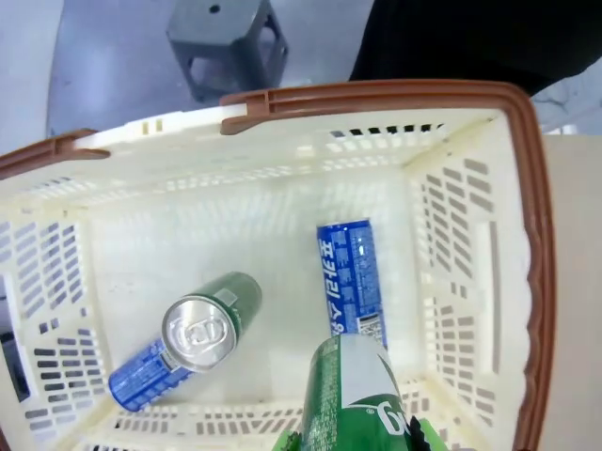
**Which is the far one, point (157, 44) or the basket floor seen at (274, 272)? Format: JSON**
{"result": "point (157, 44)"}

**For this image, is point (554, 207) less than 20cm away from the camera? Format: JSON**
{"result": false}

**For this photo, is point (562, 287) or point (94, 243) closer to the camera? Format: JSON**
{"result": "point (94, 243)"}

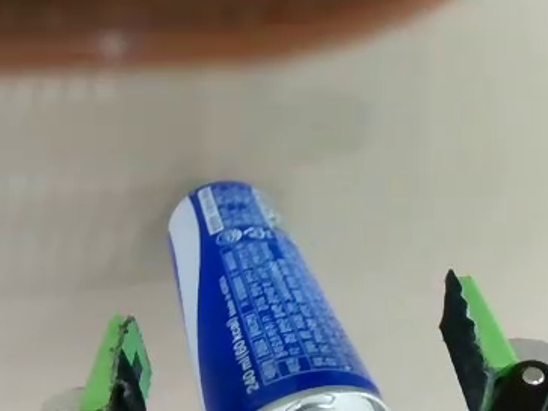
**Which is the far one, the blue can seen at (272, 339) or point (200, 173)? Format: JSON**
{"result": "point (200, 173)"}

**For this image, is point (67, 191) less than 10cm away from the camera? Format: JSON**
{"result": false}

